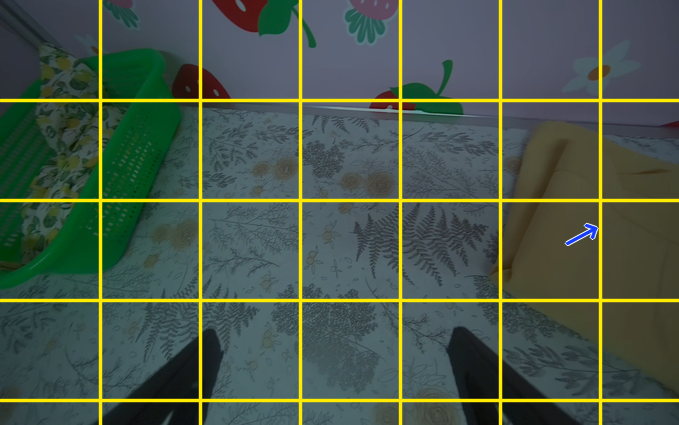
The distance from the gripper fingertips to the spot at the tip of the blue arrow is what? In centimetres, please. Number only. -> 29.8
